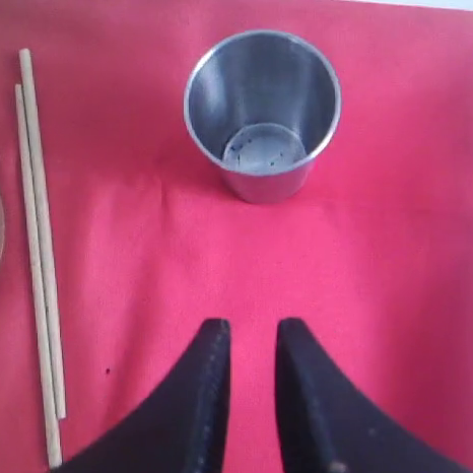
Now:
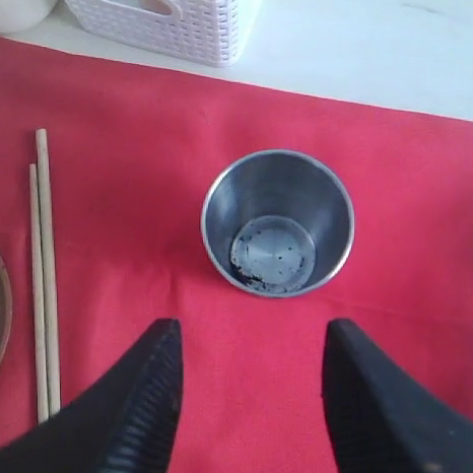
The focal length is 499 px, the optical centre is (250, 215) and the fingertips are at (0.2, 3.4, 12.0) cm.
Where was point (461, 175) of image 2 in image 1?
[453, 63]
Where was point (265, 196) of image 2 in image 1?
[253, 98]
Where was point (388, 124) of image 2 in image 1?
[373, 18]
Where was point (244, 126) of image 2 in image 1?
[229, 33]
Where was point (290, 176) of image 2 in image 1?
[274, 65]
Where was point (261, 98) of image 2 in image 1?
[242, 1]
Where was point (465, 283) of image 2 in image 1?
[460, 171]
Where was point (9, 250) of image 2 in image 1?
out of view
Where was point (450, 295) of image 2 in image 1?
[445, 184]
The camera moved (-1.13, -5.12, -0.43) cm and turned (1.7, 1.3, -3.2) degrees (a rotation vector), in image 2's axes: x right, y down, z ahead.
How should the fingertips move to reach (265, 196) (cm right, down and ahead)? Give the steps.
In image 1: (253, 98)
Lens distortion: small
Without the rotation = (253, 98) rotated by (-1.7, -1.3, 3.2) degrees = (248, 114)
Disparity in y = 114 - 196 = -82 px
Pixels from centre = 114 - 215 = -101 px
Depth = (focal length * move down - pixels from centre * move ahead) / disparity = (499 * (-5.12) - (-101) * (-0.43)) / (-82) = (-2554.88 - 43.43) / (-82) = -2598.31 / (-82) = 31.7 cm
Right of the camera = (x - centre x) * depth / focal length = (265 - 250) * 31.7 / 499 = 1.0 cm
Down from the camera = (y - centre y) * depth / focal length = (196 - 215) * 31.7 / 499 = -1.2 cm
From the fingertips = (right, down, depth) - fingertips = (1.0, -1.2, 31.7) - (0.2, 3.4, 12.0) = (0.8, -4.6, 19.7) cm
Would closing now pinch that exact spot? no
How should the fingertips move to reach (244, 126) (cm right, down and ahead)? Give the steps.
In image 1: (229, 33)
Lens distortion: small
Without the rotation = (229, 33) rotated by (-1.7, -1.3, 3.2) degrees = (228, 48)
Disparity in y = 48 - 126 = -78 px
Pixels from centre = 48 - 215 = -167 px
Depth = (focal length * move down - pixels from centre * move ahead) / disparity = (499 * (-5.12) - (-167) * (-0.43)) / (-78) = (-2554.88 - 71.81) / (-78) = -2626.69 / (-78) = 33.7 cm
Right of the camera = (x - centre x) * depth / focal length = (244 - 250) * 33.7 / 499 = -0.4 cm
Down from the camera = (y - centre y) * depth / focal length = (126 - 215) * 33.7 / 499 = -6.0 cm
From the fingertips = (right, down, depth) - fingertips = (-0.4, -6.0, 33.7) - (0.2, 3.4, 12.0) = (-0.6, -9.4, 21.7) cm
Would closing now pinch that exact spot? no
